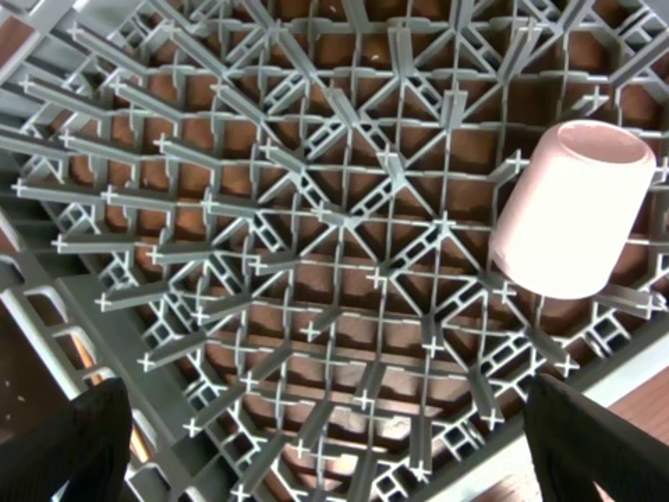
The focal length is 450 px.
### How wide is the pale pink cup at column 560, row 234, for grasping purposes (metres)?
0.06

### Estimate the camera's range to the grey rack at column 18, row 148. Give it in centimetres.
37

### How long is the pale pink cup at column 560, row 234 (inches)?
4

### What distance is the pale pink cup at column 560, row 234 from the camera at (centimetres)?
25

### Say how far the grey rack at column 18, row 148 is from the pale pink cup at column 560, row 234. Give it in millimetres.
412

